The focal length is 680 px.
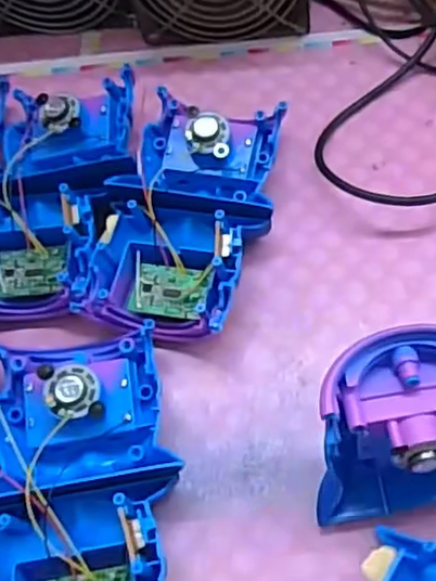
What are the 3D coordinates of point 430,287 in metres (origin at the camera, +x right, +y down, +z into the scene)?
(0.122, -0.002, 0.381)

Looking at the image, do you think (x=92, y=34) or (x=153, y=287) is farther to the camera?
(x=92, y=34)

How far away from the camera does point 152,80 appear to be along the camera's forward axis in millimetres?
485

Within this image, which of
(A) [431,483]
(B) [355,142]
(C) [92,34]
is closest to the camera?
(A) [431,483]

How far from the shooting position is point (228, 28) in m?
0.483

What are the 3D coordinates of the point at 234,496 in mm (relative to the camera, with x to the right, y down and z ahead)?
(9, 104, 344)

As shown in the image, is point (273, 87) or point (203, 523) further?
point (273, 87)

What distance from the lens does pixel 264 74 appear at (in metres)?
0.480

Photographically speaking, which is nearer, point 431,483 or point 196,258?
point 431,483

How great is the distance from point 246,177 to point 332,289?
0.086 metres

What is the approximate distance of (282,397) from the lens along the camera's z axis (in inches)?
14.26

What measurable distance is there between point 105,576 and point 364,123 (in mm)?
308

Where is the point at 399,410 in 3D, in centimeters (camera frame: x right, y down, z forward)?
(7.9, 5.2, 28.9)

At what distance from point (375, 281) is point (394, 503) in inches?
5.01

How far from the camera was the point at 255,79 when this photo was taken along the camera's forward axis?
47.8 cm

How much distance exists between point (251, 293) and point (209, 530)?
13.3 cm

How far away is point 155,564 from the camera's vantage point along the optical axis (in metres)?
0.309

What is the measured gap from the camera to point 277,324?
38.6 cm

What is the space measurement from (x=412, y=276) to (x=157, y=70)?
0.777 feet

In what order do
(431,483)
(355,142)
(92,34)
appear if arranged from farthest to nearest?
1. (92,34)
2. (355,142)
3. (431,483)

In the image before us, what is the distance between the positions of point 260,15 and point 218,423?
28.2cm

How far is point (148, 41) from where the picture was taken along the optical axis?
501mm

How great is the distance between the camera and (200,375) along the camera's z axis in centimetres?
38.0
